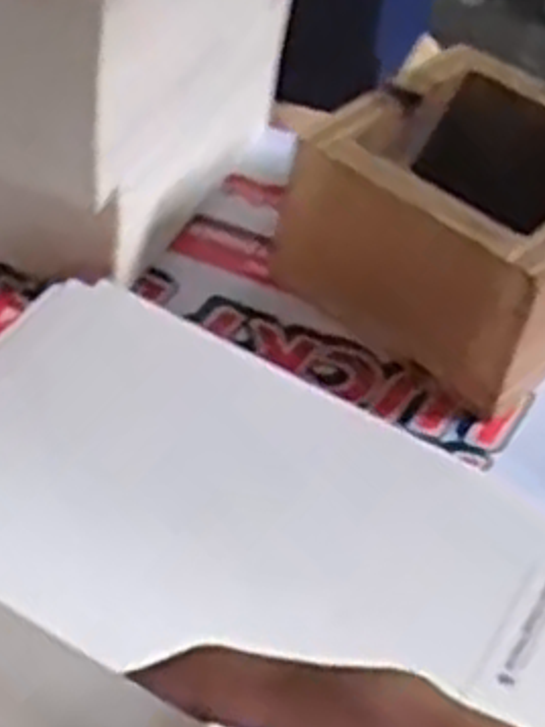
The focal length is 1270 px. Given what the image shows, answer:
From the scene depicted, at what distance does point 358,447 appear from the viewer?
0.462 metres

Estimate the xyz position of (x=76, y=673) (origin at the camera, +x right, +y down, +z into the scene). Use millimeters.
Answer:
(-49, 76, 320)

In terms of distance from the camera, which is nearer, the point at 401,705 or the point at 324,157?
the point at 401,705

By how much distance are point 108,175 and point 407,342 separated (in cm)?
15.0

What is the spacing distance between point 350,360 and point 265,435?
0.300ft

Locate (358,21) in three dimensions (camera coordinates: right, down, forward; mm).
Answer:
(125, -489, 1792)

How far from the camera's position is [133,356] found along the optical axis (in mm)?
468

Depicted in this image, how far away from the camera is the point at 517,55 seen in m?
2.454

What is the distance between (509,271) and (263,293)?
0.126m

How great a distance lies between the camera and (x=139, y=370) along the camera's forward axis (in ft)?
1.531

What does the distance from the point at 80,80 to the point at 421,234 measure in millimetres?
149

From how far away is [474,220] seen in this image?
48.8 cm

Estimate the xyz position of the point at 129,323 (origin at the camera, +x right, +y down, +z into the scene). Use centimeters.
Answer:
(-5.4, -1.5, 48.0)

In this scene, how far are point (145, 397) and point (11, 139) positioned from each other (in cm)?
12.1

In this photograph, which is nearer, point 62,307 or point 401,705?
point 401,705

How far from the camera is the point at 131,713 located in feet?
1.022

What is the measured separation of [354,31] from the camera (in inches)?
70.52

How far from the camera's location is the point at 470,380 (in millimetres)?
519

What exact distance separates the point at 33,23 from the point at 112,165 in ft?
0.210

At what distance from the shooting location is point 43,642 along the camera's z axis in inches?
12.73
